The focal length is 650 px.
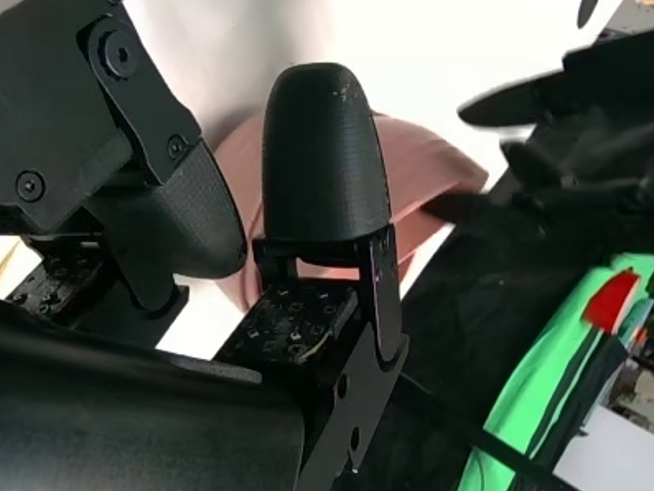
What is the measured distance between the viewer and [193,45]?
0.28 meters

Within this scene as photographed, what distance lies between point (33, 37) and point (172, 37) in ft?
0.67

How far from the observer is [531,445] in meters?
1.00

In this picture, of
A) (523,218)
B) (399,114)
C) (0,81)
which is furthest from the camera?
(399,114)

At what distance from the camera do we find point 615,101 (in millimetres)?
268

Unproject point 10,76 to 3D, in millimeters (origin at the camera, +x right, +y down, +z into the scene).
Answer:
(-38, -20, 77)

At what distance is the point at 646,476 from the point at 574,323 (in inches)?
40.82

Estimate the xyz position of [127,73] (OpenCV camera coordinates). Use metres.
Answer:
(-0.028, -0.024, 0.090)

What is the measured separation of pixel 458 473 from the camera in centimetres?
88.4

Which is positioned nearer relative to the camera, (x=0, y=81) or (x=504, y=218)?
(x=0, y=81)

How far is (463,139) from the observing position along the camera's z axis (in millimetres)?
586

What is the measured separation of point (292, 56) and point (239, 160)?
77 mm

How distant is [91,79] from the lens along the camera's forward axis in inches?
3.38

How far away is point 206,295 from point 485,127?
177mm

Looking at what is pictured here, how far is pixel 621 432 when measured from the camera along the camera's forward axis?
1.70 m

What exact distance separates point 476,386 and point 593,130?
680mm

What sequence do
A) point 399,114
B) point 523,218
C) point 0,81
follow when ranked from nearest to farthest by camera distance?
point 0,81 < point 523,218 < point 399,114

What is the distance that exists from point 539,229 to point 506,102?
5.6 centimetres

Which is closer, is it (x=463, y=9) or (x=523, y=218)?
(x=523, y=218)

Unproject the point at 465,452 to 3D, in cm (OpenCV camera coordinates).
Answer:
(19.0, 28.5, 89.3)

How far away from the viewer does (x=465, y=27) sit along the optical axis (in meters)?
0.49

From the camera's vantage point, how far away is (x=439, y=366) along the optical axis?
94.0 cm
